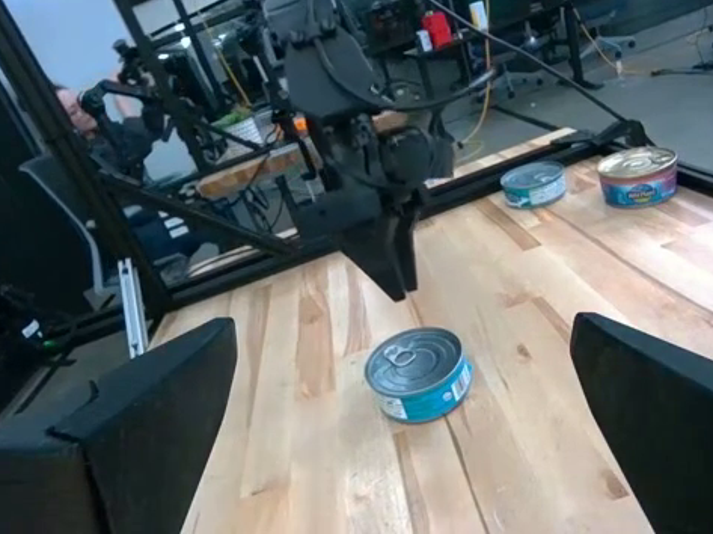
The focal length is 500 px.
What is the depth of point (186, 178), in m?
1.88
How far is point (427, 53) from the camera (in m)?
4.17
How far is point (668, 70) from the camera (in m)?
3.93
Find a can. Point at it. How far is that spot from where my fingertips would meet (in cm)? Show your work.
Where the fingertips would meet: at (418, 344), depth ≈ 10.9 cm
Can: at (418, 367), depth ≈ 40.7 cm
Ahead = object depth − fingertip depth = 40.7 − 10.9 = 29.8 cm
Right of the fingertips ≈ 2.9 cm
Down from the fingertips ≈ 6.9 cm
Straight-line distance = √(ahead² + right² + down²) = √(29.8² + 2.9² + 6.9²) = 30.7 cm
